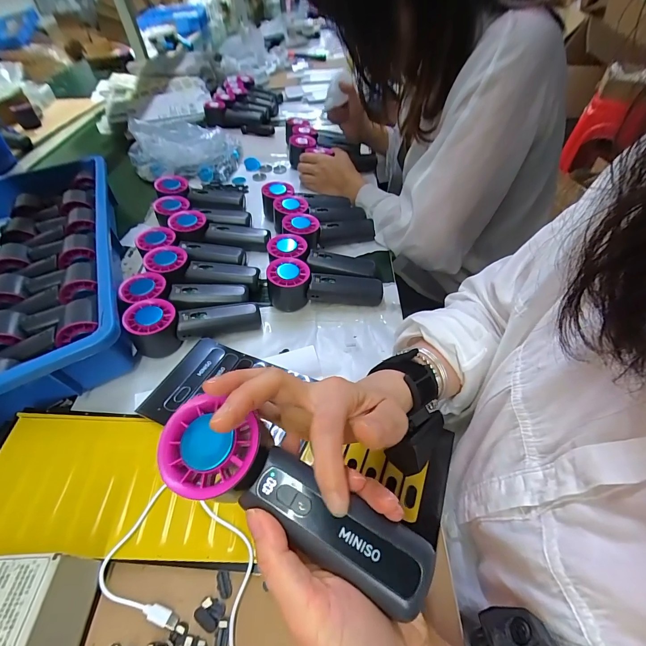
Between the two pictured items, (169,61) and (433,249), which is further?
(169,61)

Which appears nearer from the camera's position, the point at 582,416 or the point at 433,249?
the point at 582,416

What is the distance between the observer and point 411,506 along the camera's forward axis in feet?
0.973

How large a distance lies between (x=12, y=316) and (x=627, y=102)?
8.009 ft

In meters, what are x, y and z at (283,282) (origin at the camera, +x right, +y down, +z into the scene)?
(-0.051, -0.052, 0.429)

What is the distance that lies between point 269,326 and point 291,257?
9.9cm

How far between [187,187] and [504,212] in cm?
56.5

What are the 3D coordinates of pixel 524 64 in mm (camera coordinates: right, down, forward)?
(236, -303, 392)

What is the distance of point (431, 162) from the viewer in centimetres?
46.7

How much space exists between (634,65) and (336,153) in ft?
6.985

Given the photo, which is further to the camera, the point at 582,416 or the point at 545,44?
the point at 545,44

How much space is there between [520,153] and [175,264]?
1.658ft

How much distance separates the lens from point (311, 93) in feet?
3.515

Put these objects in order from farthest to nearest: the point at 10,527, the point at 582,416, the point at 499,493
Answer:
1. the point at 10,527
2. the point at 499,493
3. the point at 582,416

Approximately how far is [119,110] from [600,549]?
123.4 centimetres

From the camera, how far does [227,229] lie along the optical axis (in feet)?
1.769

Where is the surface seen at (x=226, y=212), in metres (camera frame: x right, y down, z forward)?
(-0.168, -0.192, 0.579)

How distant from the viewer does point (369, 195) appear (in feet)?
1.841

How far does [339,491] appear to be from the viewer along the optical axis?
0.169 meters

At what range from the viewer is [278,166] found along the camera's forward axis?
29.52 inches

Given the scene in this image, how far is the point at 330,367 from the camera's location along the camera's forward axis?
400 mm

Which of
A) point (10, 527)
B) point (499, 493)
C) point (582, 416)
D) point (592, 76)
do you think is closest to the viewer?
point (582, 416)

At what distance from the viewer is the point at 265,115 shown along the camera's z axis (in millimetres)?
923
